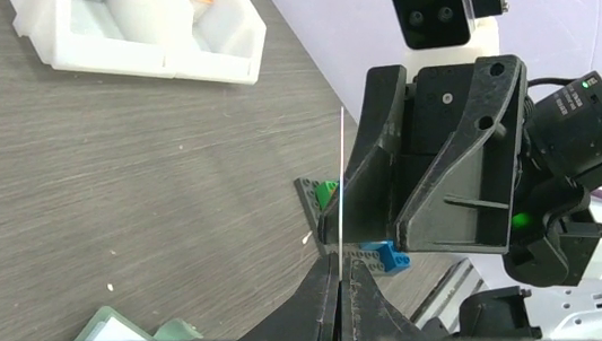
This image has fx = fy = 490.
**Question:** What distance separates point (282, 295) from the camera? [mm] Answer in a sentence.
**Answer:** The distance from the camera to point (282, 295) is 470 millimetres.

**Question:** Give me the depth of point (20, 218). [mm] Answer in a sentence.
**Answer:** Relative to the camera, point (20, 218) sits at a depth of 349 millimetres.

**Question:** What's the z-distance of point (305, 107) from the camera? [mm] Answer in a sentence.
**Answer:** Along the camera's viewing axis, point (305, 107) is 719 millimetres out.

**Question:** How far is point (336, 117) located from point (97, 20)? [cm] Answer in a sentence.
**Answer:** A straight line from point (336, 117) to point (97, 20) would be 36.0 centimetres long.

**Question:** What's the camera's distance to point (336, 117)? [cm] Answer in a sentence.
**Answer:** In camera coordinates, point (336, 117) has a depth of 76.4 centimetres.

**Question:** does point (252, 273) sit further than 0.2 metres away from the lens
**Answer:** yep

